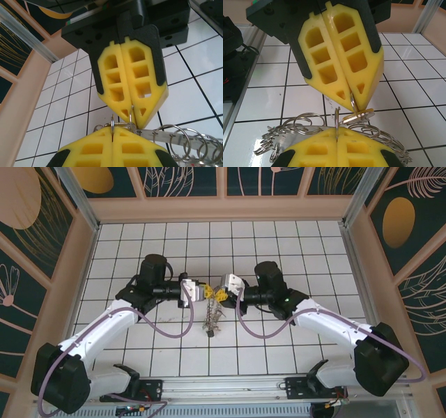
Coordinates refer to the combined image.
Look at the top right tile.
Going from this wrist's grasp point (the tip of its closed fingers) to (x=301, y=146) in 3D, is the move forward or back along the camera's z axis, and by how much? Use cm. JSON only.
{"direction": "back", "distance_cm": 2.6}

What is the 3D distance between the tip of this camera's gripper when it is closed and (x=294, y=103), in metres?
0.268

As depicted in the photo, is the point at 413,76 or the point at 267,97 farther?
the point at 413,76

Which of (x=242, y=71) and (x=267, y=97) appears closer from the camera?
(x=267, y=97)

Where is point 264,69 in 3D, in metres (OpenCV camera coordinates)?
(-0.211, -0.047, 0.412)

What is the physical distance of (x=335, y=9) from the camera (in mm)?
78

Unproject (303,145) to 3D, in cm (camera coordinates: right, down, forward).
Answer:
(-1.5, 3.0, 6.8)

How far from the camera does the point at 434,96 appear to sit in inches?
15.49

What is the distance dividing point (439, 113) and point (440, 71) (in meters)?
0.195

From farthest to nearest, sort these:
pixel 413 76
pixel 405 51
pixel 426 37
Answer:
pixel 426 37, pixel 405 51, pixel 413 76

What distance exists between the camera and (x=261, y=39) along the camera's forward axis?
1.700ft

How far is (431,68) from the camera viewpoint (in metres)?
0.481

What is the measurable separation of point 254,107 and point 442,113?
0.471 meters

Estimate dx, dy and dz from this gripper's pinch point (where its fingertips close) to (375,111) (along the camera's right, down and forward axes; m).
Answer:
(0.099, 0.033, 0.250)

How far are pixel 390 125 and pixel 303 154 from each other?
30.4 cm

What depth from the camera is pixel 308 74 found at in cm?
8.6

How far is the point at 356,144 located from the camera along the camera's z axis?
7.1 centimetres

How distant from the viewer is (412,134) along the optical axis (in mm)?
310

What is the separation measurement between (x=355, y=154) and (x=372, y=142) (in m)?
0.014

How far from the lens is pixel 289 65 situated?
0.434m

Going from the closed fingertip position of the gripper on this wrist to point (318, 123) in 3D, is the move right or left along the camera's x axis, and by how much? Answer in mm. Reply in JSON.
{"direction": "left", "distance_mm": 38}

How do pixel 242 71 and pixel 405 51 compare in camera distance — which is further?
pixel 405 51

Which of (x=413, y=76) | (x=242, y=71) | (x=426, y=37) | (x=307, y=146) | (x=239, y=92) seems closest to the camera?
(x=307, y=146)

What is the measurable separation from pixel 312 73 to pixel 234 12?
671 mm

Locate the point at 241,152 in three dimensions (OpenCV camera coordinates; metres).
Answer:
(-0.176, 0.129, 0.258)

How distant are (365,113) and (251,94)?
13.78 inches

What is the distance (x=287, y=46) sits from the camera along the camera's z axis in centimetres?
50.3
